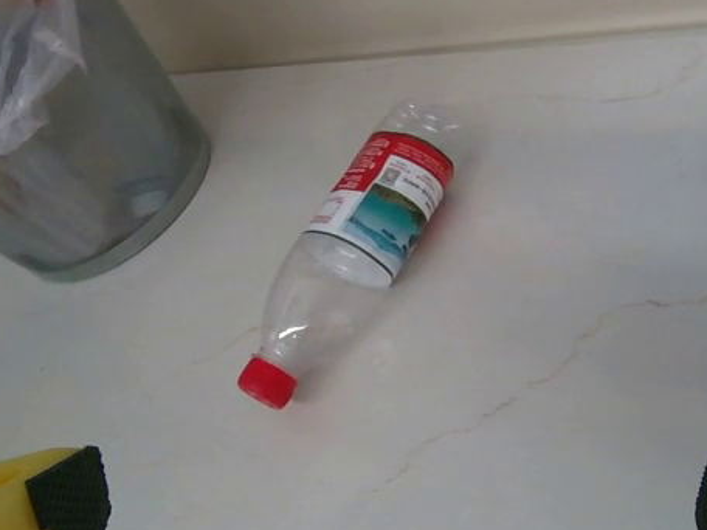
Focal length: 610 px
Estimate depth: point (72, 68). In inches, please. No need to be exact.
=> 17 inches.
The red-label bottle at pixel (368, 242) is how far from the camera? In inches, please. No need to be exact.
=> 14 inches.
Compare the depth of the bin at pixel (79, 196) and point (689, 59); which is closer to the camera?
=> Point (689, 59).
